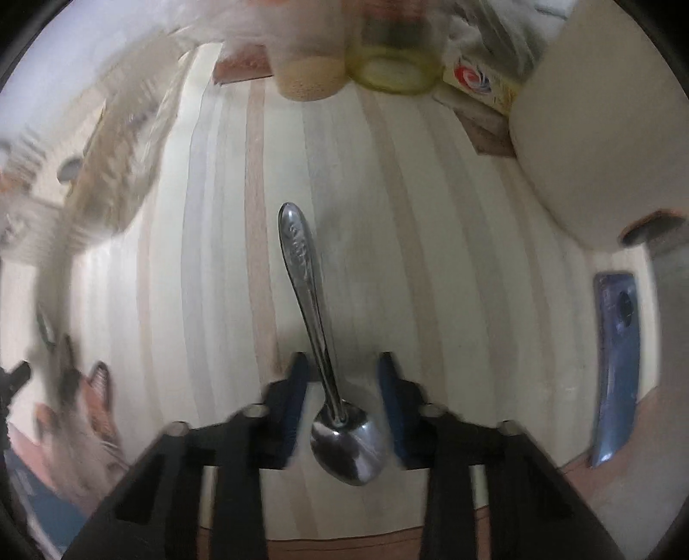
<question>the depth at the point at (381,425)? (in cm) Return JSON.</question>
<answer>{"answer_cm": 12.4}</answer>
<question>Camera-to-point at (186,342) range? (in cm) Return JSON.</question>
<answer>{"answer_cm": 13.3}</answer>
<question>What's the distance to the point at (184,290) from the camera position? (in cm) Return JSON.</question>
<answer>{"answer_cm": 13.7}</answer>
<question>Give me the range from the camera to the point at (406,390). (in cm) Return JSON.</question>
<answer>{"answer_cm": 9.0}</answer>
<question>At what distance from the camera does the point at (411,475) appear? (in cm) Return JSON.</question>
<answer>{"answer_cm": 11.9}</answer>
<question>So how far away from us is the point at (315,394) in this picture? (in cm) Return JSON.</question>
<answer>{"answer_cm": 12.9}</answer>
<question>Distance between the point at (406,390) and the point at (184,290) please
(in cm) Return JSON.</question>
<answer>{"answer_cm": 13.0}</answer>
